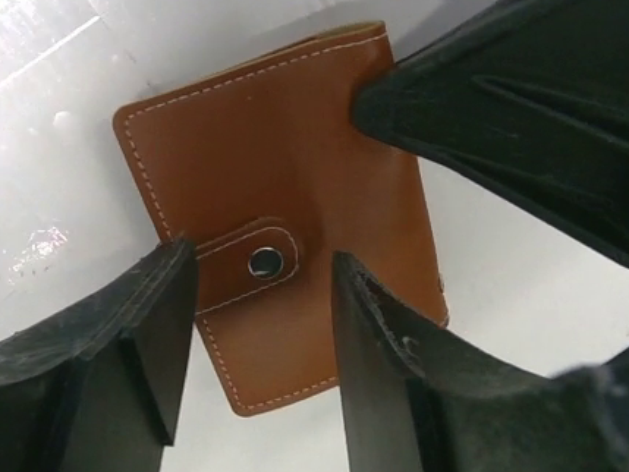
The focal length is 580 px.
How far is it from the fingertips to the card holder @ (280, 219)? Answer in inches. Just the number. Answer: 0.7
